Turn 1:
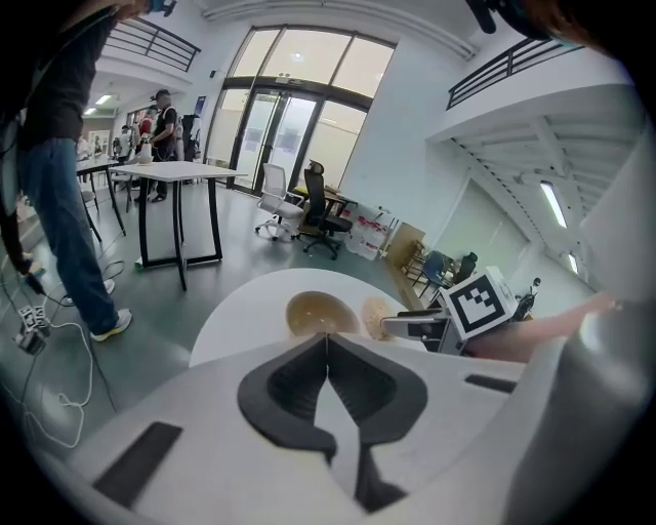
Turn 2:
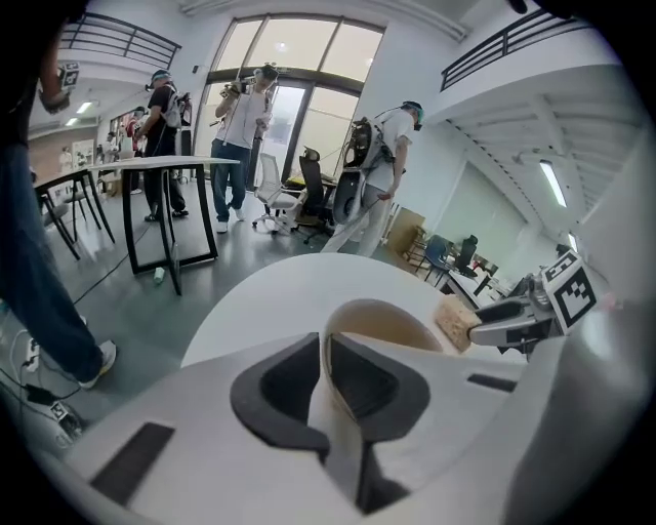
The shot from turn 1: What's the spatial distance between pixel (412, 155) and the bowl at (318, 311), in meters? 3.31 meters
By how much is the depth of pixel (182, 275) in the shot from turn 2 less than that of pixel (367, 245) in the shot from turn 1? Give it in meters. 1.53 meters
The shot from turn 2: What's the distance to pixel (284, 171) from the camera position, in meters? 2.79 meters
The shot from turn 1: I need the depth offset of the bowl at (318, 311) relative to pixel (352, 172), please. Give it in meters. -2.35 meters
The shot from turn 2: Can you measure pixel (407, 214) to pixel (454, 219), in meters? 1.32 meters
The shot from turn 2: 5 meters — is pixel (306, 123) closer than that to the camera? Yes
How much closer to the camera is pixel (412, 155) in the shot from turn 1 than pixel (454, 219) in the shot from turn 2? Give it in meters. 0.55 meters
